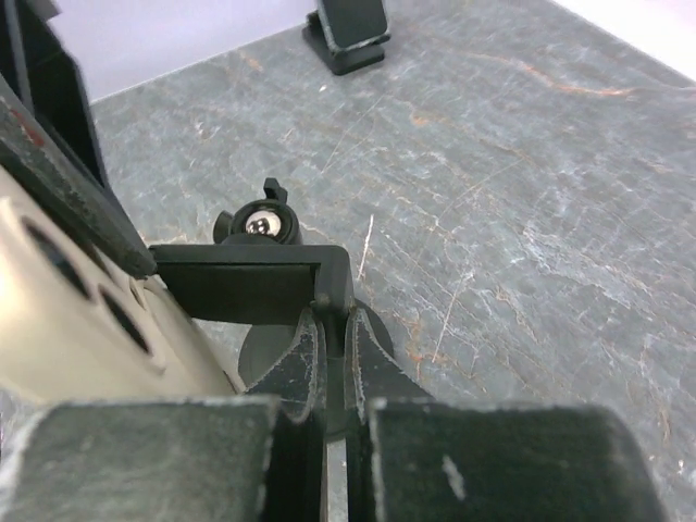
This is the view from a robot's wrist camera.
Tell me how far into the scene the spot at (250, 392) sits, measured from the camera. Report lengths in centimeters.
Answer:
around 8.2 cm
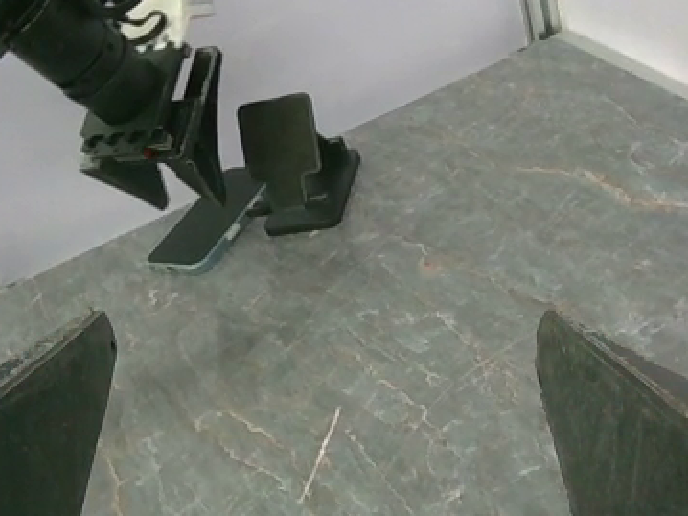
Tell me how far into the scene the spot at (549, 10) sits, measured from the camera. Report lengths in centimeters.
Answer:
around 82.5 cm
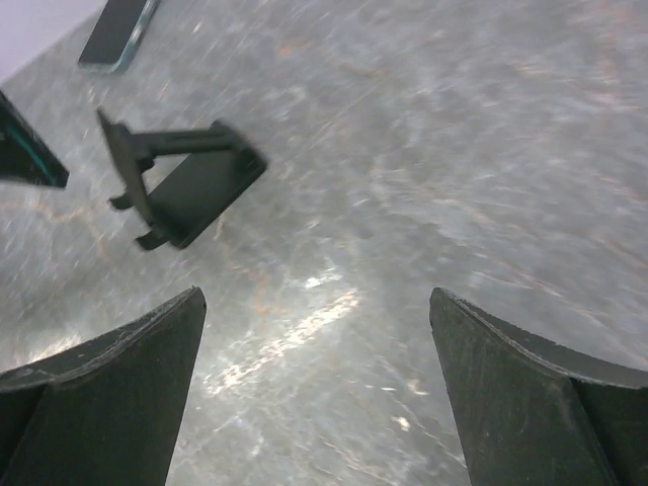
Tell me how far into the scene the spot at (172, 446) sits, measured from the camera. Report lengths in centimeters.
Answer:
around 11.8 cm
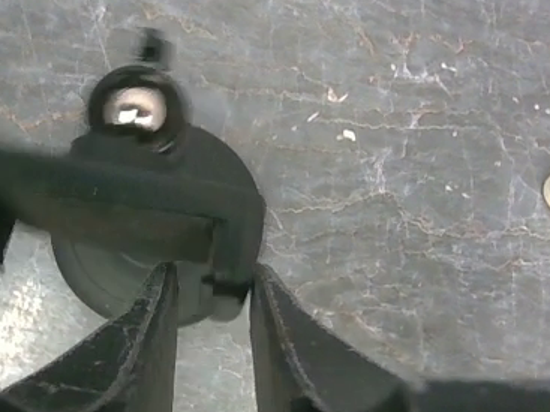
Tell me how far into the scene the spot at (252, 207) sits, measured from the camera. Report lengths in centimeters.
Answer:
around 13.4 cm
